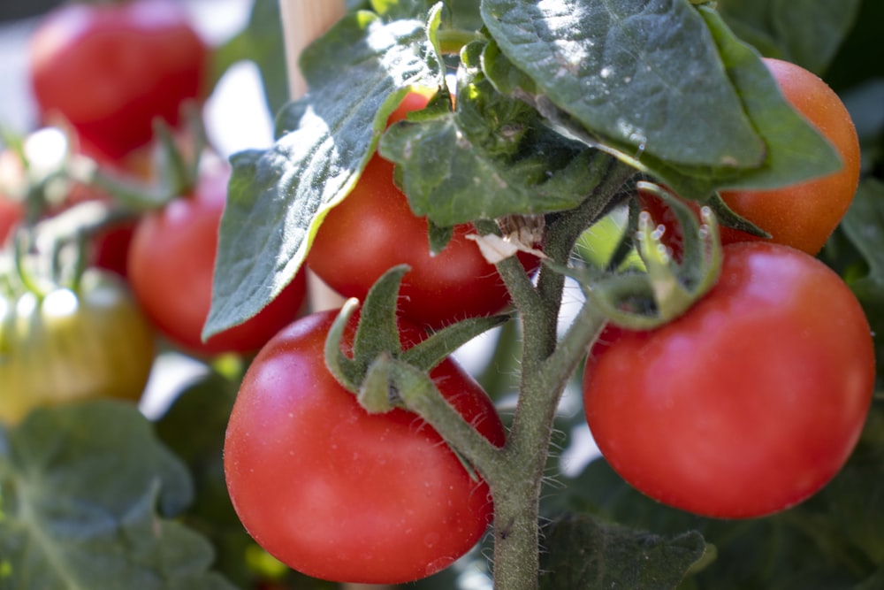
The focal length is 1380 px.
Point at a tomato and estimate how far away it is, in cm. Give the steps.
Location: (739, 390)
Opposite edges: (617, 470), (861, 308)
Apparent span = √((861 - 617)² + (470 - 308)²) = 293 px
True span ≈ 4.8 cm
Distance from the camera = focal length × true span / apparent span = 1380 × 4.8 / 293 = 22.6 cm
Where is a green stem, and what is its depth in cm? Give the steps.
Location: (445, 419)
Opposite edges: (384, 358), (505, 479)
Apparent span = √((505 - 384)² + (479 - 358)²) = 171 px
True span ≈ 3.0 cm
Distance from the camera = focal length × true span / apparent span = 1380 × 3.0 / 171 = 24.2 cm
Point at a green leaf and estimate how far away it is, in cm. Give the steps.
Location: (313, 158)
Opposite edges: (204, 333), (400, 20)
Apparent span = √((400 - 204)² + (333 - 20)²) = 369 px
True span ≈ 7.2 cm
Distance from the camera = focal length × true span / apparent span = 1380 × 7.2 / 369 = 26.9 cm
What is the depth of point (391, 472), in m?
0.249
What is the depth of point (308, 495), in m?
0.249
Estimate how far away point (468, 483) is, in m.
0.255
